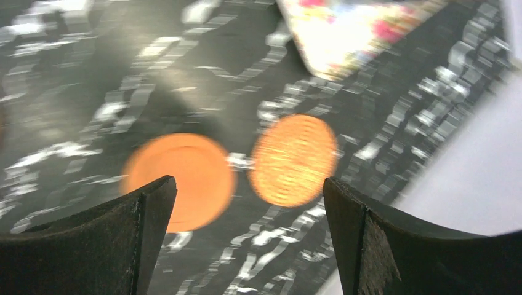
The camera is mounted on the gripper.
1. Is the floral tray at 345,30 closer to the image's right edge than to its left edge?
Yes
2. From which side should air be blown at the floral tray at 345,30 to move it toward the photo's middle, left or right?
Right
